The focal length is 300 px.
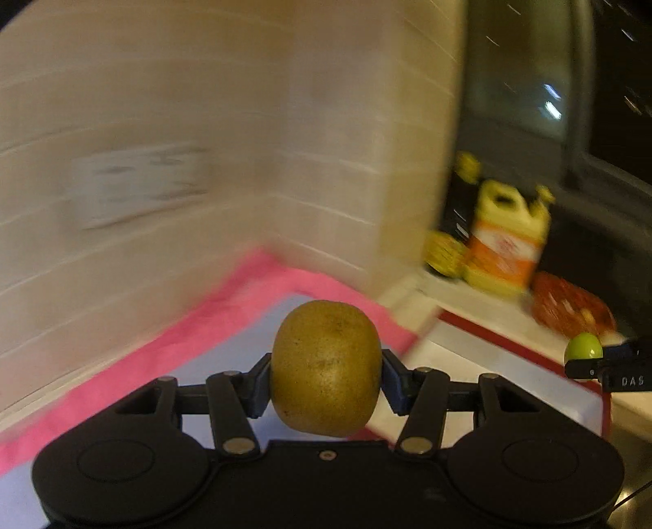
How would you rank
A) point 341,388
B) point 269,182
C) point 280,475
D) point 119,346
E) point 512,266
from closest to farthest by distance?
1. point 280,475
2. point 341,388
3. point 119,346
4. point 269,182
5. point 512,266

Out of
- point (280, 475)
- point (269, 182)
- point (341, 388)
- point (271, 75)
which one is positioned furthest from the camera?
point (269, 182)

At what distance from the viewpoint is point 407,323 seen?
0.554 m

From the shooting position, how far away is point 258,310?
470mm

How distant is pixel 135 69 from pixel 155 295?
0.968ft

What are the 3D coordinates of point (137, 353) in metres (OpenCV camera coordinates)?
(-0.255, 0.092, 0.347)

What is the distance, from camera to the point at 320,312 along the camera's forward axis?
13.3cm

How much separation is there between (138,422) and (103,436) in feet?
0.036

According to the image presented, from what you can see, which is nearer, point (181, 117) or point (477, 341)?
point (181, 117)

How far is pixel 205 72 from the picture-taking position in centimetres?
29.7

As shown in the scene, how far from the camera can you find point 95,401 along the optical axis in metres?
0.282

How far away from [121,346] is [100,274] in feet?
0.362

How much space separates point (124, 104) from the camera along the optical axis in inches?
9.38

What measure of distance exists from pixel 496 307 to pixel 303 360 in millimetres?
577

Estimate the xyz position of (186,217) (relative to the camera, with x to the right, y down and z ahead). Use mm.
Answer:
(-189, -90, 374)

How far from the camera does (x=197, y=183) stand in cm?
36.3

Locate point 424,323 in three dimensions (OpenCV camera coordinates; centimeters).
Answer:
(18.4, 7.4, 55.4)

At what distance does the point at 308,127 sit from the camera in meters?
0.416

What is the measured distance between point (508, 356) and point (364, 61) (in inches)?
17.71

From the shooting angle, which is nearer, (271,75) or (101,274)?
(101,274)

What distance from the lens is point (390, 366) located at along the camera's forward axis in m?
0.128

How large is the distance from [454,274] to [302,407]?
0.582 m

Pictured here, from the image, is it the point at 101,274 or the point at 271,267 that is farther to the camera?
the point at 271,267
